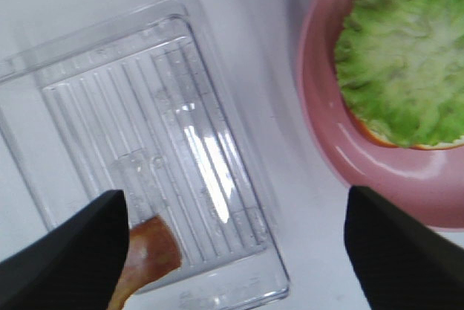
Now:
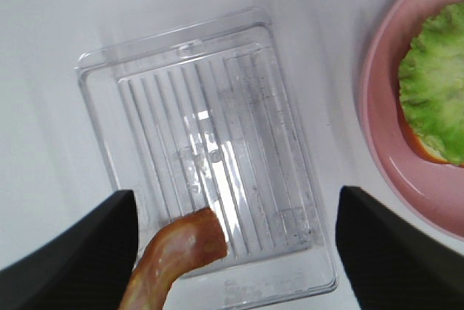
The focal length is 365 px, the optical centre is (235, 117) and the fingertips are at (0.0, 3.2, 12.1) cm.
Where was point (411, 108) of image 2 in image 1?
[351, 92]
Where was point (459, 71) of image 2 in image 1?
[397, 48]
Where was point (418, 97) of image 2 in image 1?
[358, 80]
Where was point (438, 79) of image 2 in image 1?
[376, 58]
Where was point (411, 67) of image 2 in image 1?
[347, 48]
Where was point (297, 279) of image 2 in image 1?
[252, 286]
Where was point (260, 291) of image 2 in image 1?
[214, 302]
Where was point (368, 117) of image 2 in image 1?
[307, 106]
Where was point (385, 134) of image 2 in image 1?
[329, 121]
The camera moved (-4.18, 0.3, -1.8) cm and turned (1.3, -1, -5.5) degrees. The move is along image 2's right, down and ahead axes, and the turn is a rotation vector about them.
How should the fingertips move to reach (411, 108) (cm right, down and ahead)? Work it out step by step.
In image 1: (351, 92)
Lens distortion: small
Without the rotation = (351, 92) rotated by (-1.3, 1, 5.5) degrees = (359, 112)
Disparity in x = 359 - 411 = -52 px
Pixels from centre = 359 - 235 = 124 px
Depth = (focal length × move right - pixels from centre × move ahead) / disparity = (365 × (-4.18) - 124 × (-1.8)) / (-52) = (-1525.7 - (-223.2)) / (-52) = -1302.5 / (-52) = 25.0 cm
Right of the camera ≈ 11.9 cm
Down from the camera ≈ -0.7 cm
From the fingertips = (right, down, depth) - fingertips = (11.9, -0.7, 25.0) - (0.0, 3.2, 12.1) = (11.9, -3.9, 12.9) cm
If I closed now, would that point be between the fingertips? no
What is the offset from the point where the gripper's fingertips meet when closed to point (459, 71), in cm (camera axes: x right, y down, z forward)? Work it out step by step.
In image 1: (397, 48)
Lens distortion: small
Without the rotation = (397, 48) rotated by (-1.3, 1, 5.5) degrees = (410, 72)
Disparity in x = 410 - 459 = -49 px
Pixels from centre = 410 - 235 = 175 px
Depth = (focal length × move right - pixels from centre × move ahead) / disparity = (365 × (-4.18) - 175 × (-1.8)) / (-49) = (-1525.7 - (-315)) / (-49) = -1210.7 / (-49) = 24.7 cm
Right of the camera ≈ 14.9 cm
Down from the camera ≈ -3.1 cm
From the fingertips = (right, down, depth) - fingertips = (14.9, -3.1, 24.7) - (0.0, 3.2, 12.1) = (14.9, -6.3, 12.6) cm
If I closed now, would that point be between the fingertips? no
